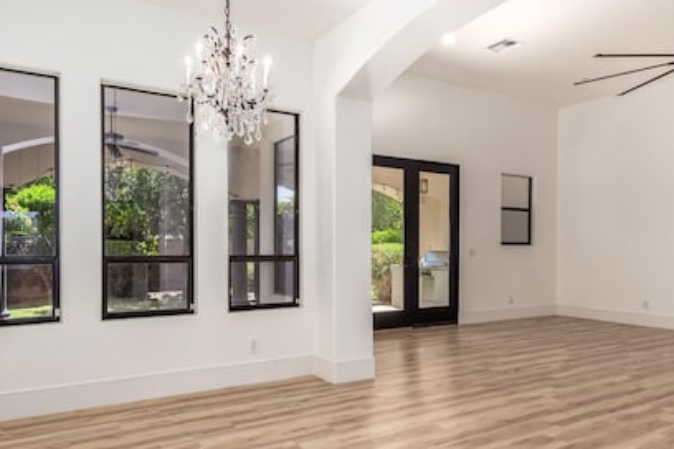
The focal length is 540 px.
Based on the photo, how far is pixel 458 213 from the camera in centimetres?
804

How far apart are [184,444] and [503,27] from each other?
489 cm

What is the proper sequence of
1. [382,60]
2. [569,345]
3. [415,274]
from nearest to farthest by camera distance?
[382,60] → [569,345] → [415,274]

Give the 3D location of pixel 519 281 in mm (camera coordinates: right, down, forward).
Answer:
(2907, 920, 8736)

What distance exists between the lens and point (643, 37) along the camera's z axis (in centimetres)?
588

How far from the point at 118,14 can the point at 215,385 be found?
315 centimetres

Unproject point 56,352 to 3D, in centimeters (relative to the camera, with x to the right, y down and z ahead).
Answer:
(-209, 96, 388)

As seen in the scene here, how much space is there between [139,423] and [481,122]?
6593 mm

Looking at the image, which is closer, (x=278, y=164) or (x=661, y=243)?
(x=278, y=164)

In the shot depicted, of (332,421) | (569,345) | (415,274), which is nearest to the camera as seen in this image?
(332,421)

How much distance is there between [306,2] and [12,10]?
221cm

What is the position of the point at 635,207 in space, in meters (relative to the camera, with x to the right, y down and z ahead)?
(4.43, -0.25, 8.27)

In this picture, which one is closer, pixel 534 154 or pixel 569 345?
pixel 569 345

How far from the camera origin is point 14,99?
391 cm

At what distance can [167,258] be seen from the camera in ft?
14.5

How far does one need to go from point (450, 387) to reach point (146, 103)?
139 inches

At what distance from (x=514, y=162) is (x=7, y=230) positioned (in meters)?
7.27

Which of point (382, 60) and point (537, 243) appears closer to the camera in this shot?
point (382, 60)

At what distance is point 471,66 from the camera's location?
7051 mm

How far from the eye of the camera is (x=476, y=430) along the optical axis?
3.62 m

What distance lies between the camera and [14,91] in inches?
154

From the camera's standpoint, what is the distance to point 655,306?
801cm

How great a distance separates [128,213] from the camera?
427 cm
